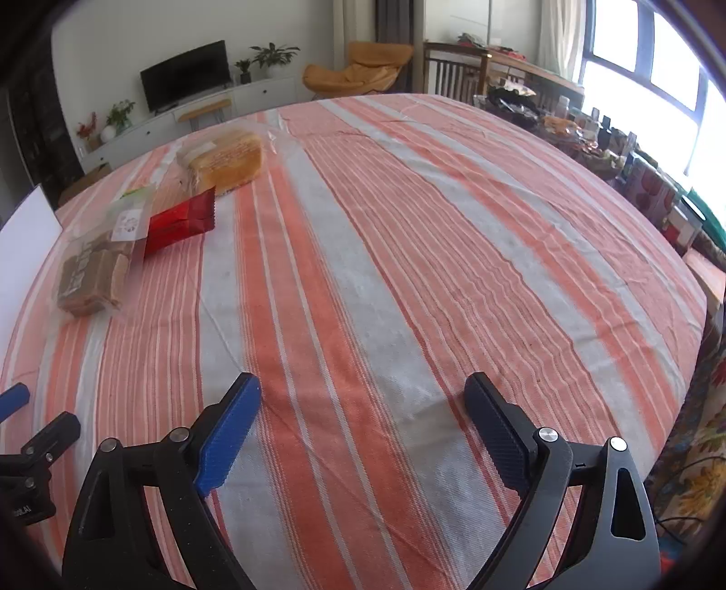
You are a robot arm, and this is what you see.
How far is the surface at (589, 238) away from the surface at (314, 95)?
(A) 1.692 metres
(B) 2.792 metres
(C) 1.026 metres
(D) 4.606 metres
B

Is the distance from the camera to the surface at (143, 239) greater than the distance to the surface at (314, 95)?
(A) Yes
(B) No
B

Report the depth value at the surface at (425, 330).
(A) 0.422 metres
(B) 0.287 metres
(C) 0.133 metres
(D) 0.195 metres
C

